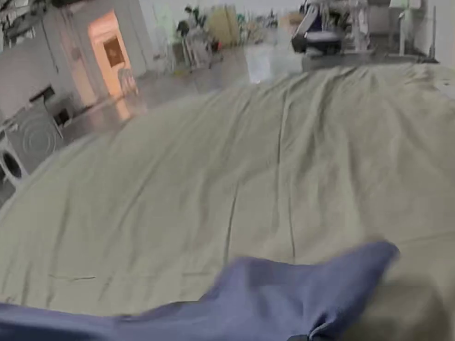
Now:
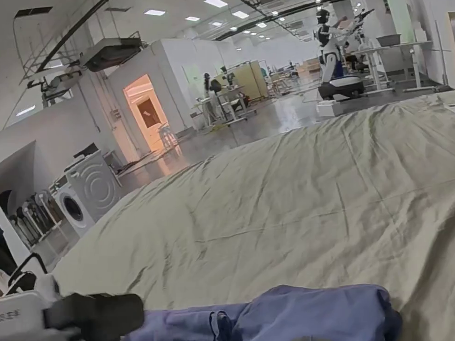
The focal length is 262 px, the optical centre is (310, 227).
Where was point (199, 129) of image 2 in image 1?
[161, 73]
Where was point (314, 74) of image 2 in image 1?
[294, 26]
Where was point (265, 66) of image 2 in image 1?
[243, 12]
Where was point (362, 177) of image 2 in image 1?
[277, 195]
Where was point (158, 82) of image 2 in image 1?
[124, 20]
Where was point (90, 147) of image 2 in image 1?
[47, 90]
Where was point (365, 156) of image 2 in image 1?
[298, 149]
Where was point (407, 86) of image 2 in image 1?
[389, 52]
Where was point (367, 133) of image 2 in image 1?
[316, 105]
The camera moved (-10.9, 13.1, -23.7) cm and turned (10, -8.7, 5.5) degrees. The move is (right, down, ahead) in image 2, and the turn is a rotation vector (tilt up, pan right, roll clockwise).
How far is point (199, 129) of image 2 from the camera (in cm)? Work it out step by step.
Same point in image 1: (161, 73)
Lens distortion: too large to triangulate
Depth by eye ≈ 629.6 cm
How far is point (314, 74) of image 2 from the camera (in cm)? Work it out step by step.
Same point in image 1: (294, 26)
Lens distortion: too large to triangulate
Depth by eye ≈ 621.4 cm
